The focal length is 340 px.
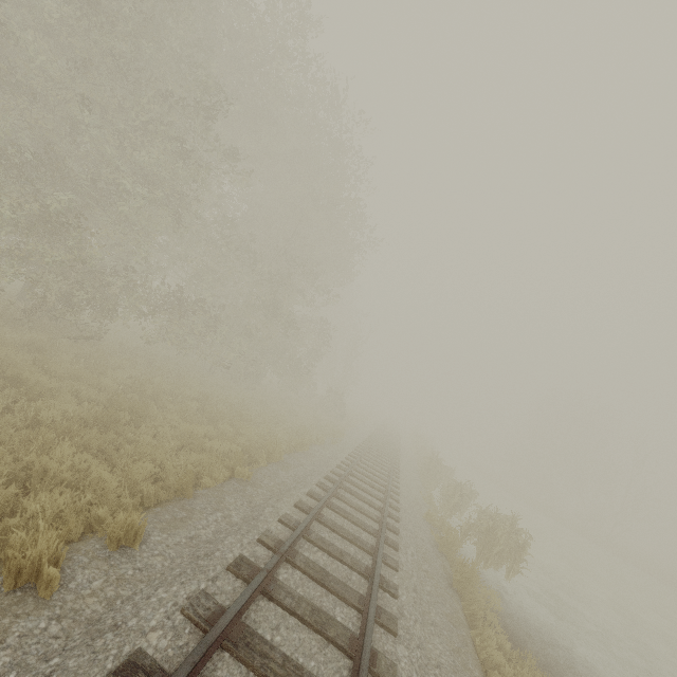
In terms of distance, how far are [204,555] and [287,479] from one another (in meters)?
4.59

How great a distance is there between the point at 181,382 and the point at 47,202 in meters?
7.02

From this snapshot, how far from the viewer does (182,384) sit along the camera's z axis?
13328 mm

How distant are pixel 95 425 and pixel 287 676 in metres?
6.41

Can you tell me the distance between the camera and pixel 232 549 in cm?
504

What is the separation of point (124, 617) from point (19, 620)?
2.72 ft

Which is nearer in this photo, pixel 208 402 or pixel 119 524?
pixel 119 524

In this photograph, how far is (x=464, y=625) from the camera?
6.63 meters

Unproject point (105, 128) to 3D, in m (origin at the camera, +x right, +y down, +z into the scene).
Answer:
(-7.71, -6.94, 11.19)

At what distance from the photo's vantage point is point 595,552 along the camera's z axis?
101ft

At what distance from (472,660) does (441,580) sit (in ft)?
7.48

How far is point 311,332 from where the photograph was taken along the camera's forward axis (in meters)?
24.7

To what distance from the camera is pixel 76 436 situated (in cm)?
631

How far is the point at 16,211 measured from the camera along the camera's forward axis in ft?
33.1

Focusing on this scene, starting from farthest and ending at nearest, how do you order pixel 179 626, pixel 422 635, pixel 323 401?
pixel 323 401 → pixel 422 635 → pixel 179 626

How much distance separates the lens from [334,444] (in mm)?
16656

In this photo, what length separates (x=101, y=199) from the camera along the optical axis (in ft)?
41.3

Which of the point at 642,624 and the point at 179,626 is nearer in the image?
the point at 179,626

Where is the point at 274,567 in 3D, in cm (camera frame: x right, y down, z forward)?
(-94, 336, 496)

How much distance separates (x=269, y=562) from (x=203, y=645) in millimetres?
1688

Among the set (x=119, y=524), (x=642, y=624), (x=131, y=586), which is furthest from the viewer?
(x=642, y=624)

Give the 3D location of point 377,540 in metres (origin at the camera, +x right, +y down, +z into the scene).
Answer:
(0.88, 4.57, 7.68)

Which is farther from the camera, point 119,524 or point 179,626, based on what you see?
point 119,524
